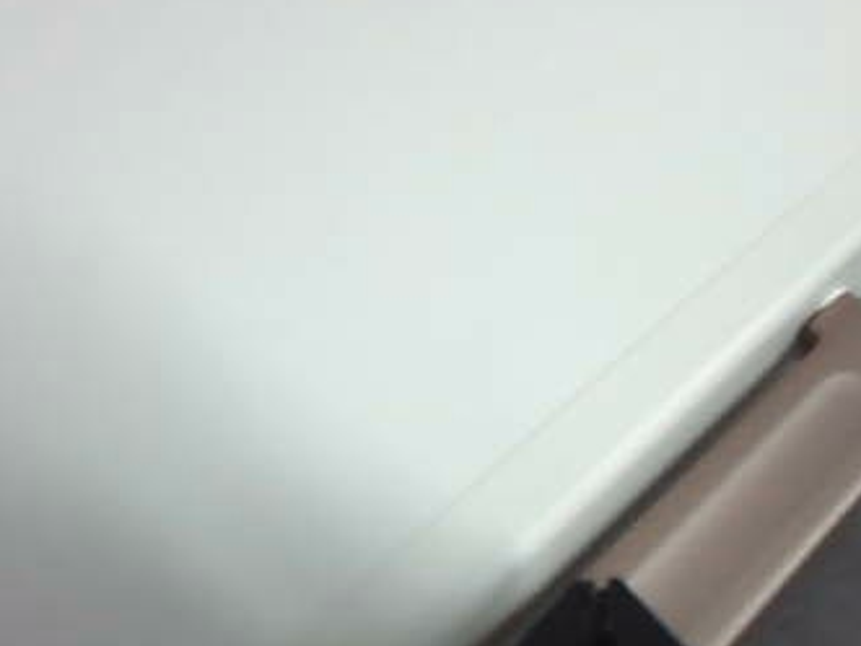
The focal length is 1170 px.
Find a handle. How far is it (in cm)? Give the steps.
Pixel: (771, 499)
Endpoints: (729, 431), (836, 525)
Span in pixels = √((836 − 729)² + (525 − 431)²) = 142 px
Actual span ≈ 2.3 cm
Distance = focal length × actual span / span in pixels = 1170 × 2.3 / 142 = 19.0 cm
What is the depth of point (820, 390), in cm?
20.5
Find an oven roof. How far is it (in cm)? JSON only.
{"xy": [395, 149], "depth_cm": 21.1}
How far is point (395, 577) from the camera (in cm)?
16.2
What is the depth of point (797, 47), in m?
0.236
